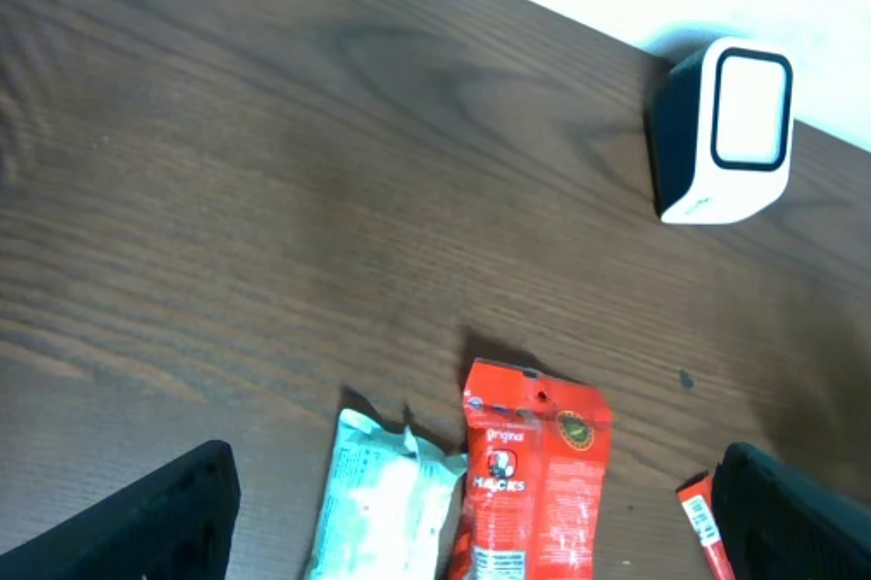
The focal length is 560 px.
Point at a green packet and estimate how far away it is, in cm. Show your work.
Location: (392, 472)
Edges: (325, 496), (441, 521)
Size in pixels = √((441 − 325)² + (521 − 496)²) = 119 px
Actual size ≈ 6.7 cm
Distance from the camera = focal length × actual size ÷ size in pixels = 560 × 6.7 ÷ 119 = 31.5 cm
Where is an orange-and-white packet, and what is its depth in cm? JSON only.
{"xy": [695, 492], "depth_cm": 41.2}
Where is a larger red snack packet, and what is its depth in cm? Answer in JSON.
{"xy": [538, 415], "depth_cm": 35.4}
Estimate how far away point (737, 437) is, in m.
0.437
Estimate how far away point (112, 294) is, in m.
0.316
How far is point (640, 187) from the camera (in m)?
0.454
